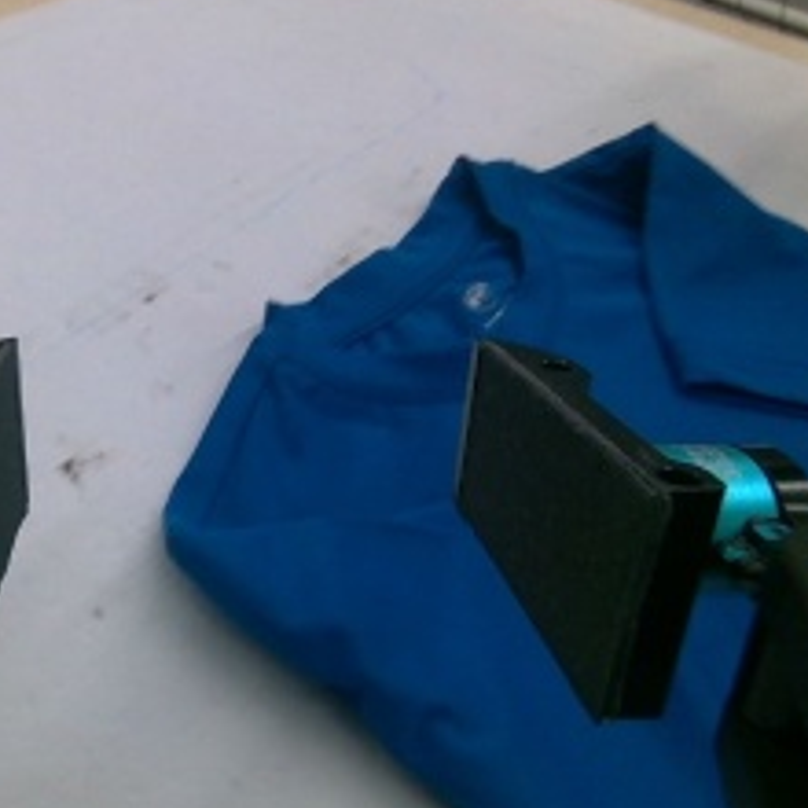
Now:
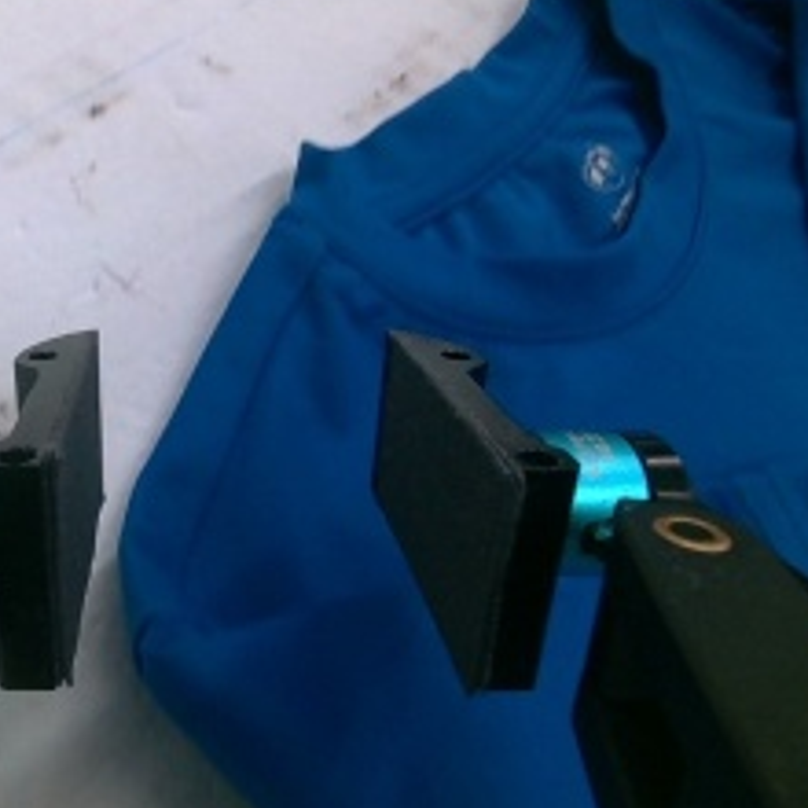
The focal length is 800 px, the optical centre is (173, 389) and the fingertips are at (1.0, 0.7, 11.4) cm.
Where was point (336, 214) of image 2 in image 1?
[286, 338]
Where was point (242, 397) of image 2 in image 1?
[231, 439]
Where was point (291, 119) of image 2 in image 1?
[270, 290]
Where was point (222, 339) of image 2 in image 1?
[220, 413]
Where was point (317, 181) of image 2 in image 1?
[273, 321]
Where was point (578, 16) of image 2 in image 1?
[466, 205]
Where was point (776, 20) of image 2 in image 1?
[620, 187]
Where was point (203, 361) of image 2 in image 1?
[209, 422]
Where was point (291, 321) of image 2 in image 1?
[261, 398]
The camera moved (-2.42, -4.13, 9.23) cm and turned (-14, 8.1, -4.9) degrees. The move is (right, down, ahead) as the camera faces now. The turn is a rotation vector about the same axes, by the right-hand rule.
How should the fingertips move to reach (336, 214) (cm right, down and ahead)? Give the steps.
Same point in image 1: (286, 338)
Lens distortion: small
Corrected for the turn = (286, 338) rotated by (14, -8.1, 4.9) degrees = (187, 142)
Parallax in x = 187 - 336 = -149 px
Pixels from centre = 187 - 173 = 14 px
Depth = (focal length * move right - pixels from centre * move ahead) / parallax = (800 * (-2.42) - 14 * 9.23) / (-149) = (-1936 - 129.22) / (-149) = -2065.22 / (-149) = 13.9 cm
Right of the camera = (x - centre x) * depth / focal length = (336 - 173) * 13.9 / 800 = 2.8 cm
Down from the camera = (y - centre y) * depth / focal length = (214 - 389) * 13.9 / 800 = -3.0 cm
From the fingertips = (right, down, depth) - fingertips = (2.8, -3.0, 13.9) - (1.0, 0.7, 11.4) = (1.8, -3.7, 2.5) cm
If I closed now, would that point be between the fingertips? no
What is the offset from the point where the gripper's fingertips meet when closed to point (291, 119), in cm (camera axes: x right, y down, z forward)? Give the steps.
Same point in image 1: (270, 290)
Lens distortion: small
Corrected for the turn = (270, 290) rotated by (14, -8.1, 4.9) degrees = (176, 87)
Parallax in x = 176 - 291 = -115 px
Pixels from centre = 176 - 173 = 3 px
Depth = (focal length * move right - pixels from centre * move ahead) / parallax = (800 * (-2.42) - 3 * 9.23) / (-115) = (-1936 - 27.69) / (-115) = -1963.69 / (-115) = 17.1 cm
Right of the camera = (x - centre x) * depth / focal length = (291 - 173) * 17.1 / 800 = 2.5 cm
Down from the camera = (y - centre y) * depth / focal length = (119 - 389) * 17.1 / 800 = -5.8 cm
From the fingertips = (right, down, depth) - fingertips = (2.5, -5.8, 17.1) - (1.0, 0.7, 11.4) = (1.5, -6.5, 5.7) cm
If I closed now, would that point be between the fingertips? no
